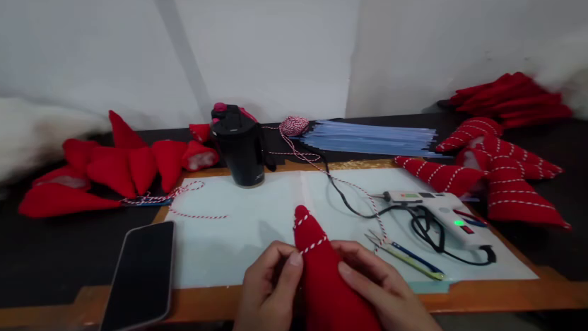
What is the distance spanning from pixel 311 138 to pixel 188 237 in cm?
41.7

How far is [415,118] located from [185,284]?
1.03 metres

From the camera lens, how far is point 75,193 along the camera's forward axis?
44.0 centimetres

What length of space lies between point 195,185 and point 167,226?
12.3cm

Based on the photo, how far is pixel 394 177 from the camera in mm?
491

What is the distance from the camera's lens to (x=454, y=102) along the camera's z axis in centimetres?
77.8

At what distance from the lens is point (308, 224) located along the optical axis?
0.899 feet

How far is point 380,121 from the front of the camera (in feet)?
3.12

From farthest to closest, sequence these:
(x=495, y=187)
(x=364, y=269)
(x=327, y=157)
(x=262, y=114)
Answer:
(x=262, y=114) → (x=327, y=157) → (x=495, y=187) → (x=364, y=269)

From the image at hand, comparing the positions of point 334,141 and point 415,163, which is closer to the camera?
point 415,163

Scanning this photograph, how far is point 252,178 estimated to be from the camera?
0.47m

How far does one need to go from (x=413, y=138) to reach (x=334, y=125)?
0.21 metres

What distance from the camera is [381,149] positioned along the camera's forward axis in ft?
1.90

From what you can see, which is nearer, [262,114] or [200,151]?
[200,151]

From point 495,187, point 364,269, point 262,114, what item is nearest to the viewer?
point 364,269

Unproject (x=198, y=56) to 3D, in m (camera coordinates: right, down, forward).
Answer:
(-0.253, -0.383, 0.520)

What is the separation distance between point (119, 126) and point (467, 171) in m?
0.77

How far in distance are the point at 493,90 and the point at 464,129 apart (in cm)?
24.2

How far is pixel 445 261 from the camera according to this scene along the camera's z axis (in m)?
0.36

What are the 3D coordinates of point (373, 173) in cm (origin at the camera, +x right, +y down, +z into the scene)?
(16.6, 2.0, 50.6)

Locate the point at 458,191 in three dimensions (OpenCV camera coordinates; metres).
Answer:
(0.281, 0.055, 0.428)

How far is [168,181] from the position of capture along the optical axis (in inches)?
18.89

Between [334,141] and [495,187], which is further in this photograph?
[334,141]
